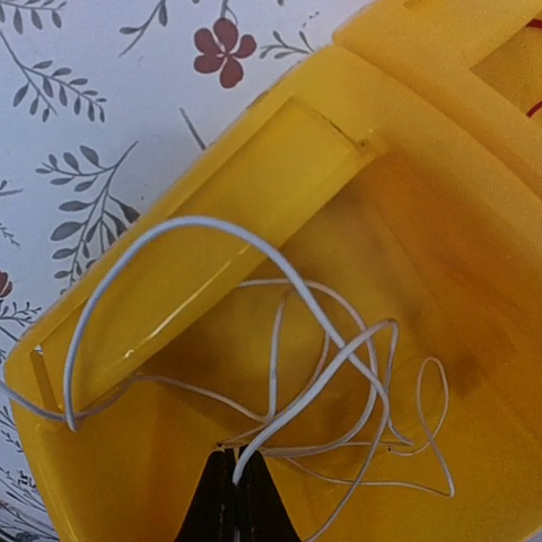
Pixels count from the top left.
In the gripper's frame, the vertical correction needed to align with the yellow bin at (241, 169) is 7 centimeters up.
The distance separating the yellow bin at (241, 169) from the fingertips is 7 centimeters.
